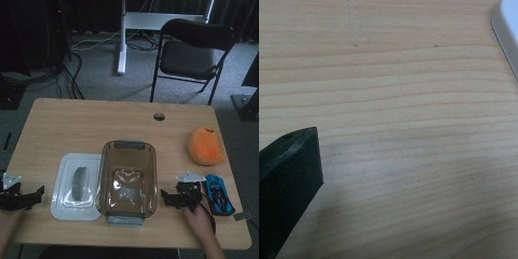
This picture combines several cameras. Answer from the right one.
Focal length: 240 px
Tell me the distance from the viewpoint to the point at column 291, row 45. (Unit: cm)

16.0 cm.

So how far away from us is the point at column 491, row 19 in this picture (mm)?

179 mm.

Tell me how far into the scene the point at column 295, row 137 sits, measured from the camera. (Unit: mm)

81 mm.

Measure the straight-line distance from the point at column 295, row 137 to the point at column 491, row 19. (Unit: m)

0.173 m.

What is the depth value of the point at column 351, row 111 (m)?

0.133 m.

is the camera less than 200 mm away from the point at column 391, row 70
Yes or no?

Yes.

